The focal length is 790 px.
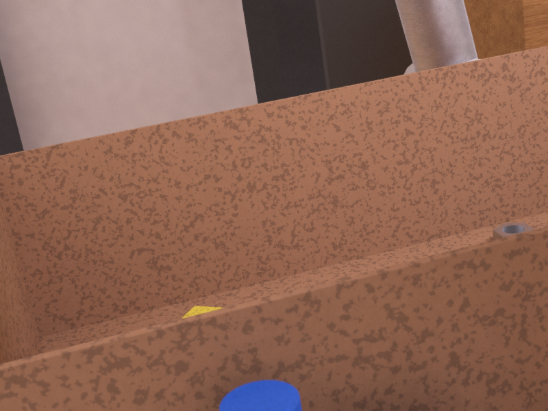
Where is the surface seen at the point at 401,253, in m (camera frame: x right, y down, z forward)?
(0.123, 0.046, 0.766)

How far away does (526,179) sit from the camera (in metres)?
0.794

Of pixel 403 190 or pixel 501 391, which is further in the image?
pixel 403 190

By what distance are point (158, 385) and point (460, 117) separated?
519 millimetres

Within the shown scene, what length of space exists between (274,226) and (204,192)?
2.94 inches

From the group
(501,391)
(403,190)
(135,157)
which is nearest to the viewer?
(501,391)

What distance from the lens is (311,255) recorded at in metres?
0.755

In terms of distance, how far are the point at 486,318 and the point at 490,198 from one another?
0.463m

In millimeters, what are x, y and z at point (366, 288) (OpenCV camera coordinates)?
(38, 34, 326)

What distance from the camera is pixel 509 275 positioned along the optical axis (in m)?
0.343

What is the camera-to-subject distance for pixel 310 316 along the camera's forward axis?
0.323 m

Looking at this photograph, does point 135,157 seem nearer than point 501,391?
No

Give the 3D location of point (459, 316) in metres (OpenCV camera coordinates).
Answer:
(0.080, 0.048, 0.342)

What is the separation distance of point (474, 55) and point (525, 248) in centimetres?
59.4

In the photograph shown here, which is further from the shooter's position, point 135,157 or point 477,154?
point 477,154

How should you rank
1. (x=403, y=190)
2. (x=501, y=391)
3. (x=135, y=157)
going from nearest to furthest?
1. (x=501, y=391)
2. (x=135, y=157)
3. (x=403, y=190)

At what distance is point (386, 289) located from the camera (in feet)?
1.079

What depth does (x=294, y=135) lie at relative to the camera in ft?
2.358

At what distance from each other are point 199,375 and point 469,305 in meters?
0.119

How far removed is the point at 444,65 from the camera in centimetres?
88.2

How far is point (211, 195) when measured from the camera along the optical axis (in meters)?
0.714

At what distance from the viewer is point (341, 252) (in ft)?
2.502

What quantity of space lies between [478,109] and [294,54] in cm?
143.5
